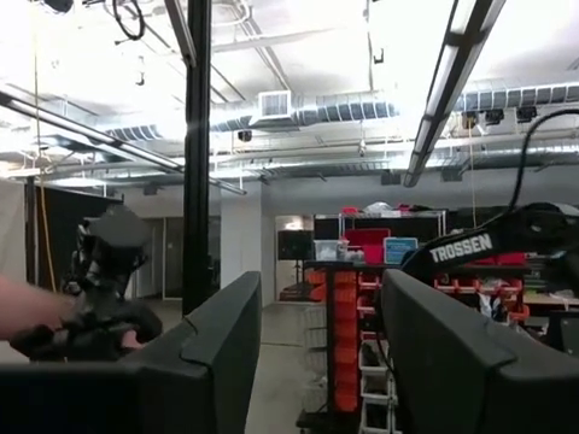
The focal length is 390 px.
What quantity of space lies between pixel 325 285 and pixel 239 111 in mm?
2178

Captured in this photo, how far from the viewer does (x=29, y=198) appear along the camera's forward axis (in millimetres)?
2485

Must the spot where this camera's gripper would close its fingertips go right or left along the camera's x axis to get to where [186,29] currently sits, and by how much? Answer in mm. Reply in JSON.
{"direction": "left", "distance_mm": 190}

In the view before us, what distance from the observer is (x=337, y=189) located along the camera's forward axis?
573.2 cm

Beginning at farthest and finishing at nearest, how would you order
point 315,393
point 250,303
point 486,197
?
1. point 486,197
2. point 315,393
3. point 250,303

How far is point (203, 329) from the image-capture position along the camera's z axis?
7.0 cm

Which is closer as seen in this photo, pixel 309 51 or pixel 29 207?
pixel 29 207

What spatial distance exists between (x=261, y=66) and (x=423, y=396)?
154.09 inches

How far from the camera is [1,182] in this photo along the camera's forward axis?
2.312m

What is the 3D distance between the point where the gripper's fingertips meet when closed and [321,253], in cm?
300.3

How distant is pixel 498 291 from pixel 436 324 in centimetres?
245.9

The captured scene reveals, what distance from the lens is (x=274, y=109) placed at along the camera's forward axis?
404.3 cm

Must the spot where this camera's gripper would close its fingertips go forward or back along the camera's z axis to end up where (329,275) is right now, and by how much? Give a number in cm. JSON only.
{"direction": "forward", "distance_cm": 274.1}

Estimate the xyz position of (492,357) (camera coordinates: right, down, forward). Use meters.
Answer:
(0.032, 0.022, 0.061)

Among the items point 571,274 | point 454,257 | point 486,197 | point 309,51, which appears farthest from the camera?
point 486,197

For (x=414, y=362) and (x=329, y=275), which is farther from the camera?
(x=329, y=275)

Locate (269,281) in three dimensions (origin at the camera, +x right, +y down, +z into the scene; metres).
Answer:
(-0.291, 0.935, 5.639)

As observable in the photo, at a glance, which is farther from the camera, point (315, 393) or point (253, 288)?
point (315, 393)

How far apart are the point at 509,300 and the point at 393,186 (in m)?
3.525

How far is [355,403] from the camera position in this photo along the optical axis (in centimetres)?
265.2

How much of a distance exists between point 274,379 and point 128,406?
4180mm

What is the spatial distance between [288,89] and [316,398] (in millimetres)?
2947

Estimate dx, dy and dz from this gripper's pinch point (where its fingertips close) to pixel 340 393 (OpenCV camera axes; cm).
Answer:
(34.9, 121.6, 260.1)

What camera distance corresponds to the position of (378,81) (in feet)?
12.834

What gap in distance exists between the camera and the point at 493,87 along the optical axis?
3.659m

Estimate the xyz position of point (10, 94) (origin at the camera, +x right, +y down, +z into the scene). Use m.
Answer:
(-2.105, -0.923, 2.870)

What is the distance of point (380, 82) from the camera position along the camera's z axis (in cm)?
393.1
